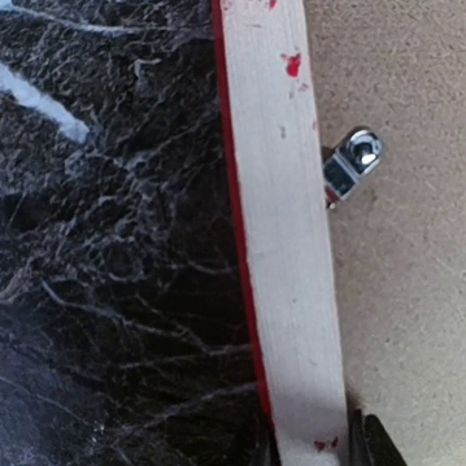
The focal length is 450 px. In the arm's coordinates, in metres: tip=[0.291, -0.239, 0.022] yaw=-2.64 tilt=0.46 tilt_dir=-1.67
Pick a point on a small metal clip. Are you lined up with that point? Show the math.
Small metal clip: pixel (357, 155)
Going straight down, the gripper lands at: (312, 435)
Offset right in the image: about 0.012 m
Offset up in the image: about 0.063 m
Image right, in the arm's axes = (cos(yaw), sin(yaw)) = (cos(-2.64), sin(-2.64)) = (-0.877, -0.481)
Image up, in the arm's axes = (-sin(yaw), cos(yaw)) = (0.481, -0.877)
Move = offset right * image right + offset up * image up = 0.012 * (-0.877, -0.481) + 0.063 * (0.481, -0.877) = (0.020, -0.061) m
Target = tip + move = (0.291, -0.239) + (0.020, -0.061) = (0.311, -0.300) m
Distance to move = sqrt(0.020^2 + (-0.061)^2) = 0.064 m
Lined up (within 0.02 m)? 0.064 >= 0.02, so no
